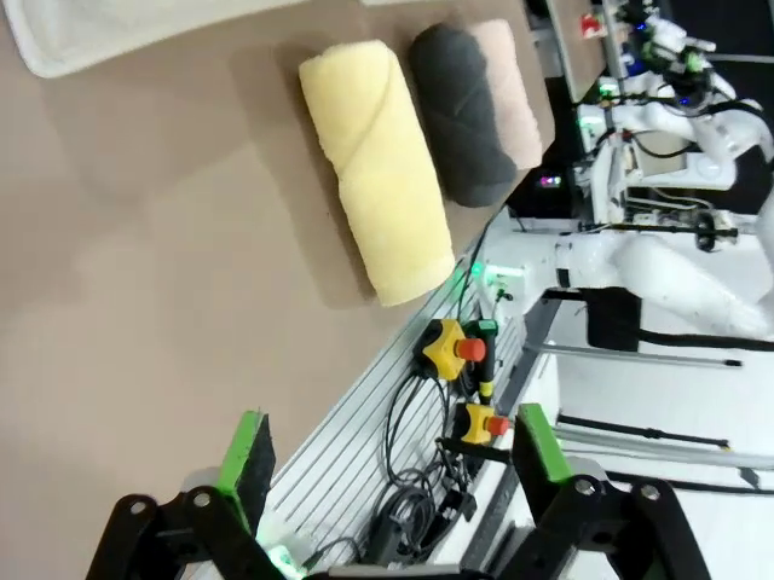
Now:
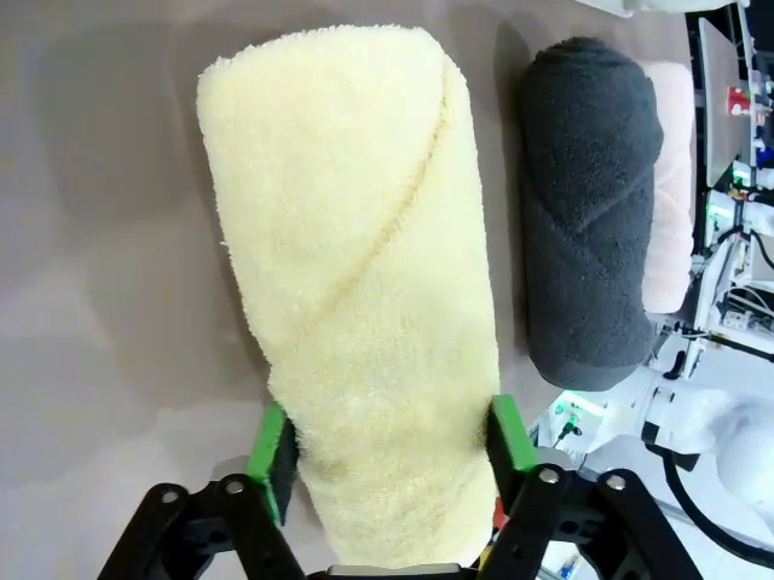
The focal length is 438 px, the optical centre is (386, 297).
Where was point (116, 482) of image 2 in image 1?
[282, 248]
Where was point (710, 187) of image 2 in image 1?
[578, 103]
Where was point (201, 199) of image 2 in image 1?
[301, 115]
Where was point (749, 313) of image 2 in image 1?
[656, 211]
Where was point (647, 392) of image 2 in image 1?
[551, 248]
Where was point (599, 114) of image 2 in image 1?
[450, 58]
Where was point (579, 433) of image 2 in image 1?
[511, 297]
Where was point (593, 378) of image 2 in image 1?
[486, 193]
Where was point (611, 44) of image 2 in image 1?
[455, 17]
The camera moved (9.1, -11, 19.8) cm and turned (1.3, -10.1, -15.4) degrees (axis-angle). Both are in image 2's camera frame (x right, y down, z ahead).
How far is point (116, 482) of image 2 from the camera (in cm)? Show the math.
In image 1: (282, 248)
Lens distortion: too large to triangulate
Depth by eye ≈ 13.2 cm
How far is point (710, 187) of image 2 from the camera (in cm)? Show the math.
In image 1: (578, 103)
Lens distortion: too large to triangulate
Depth by eye ≈ 122.2 cm
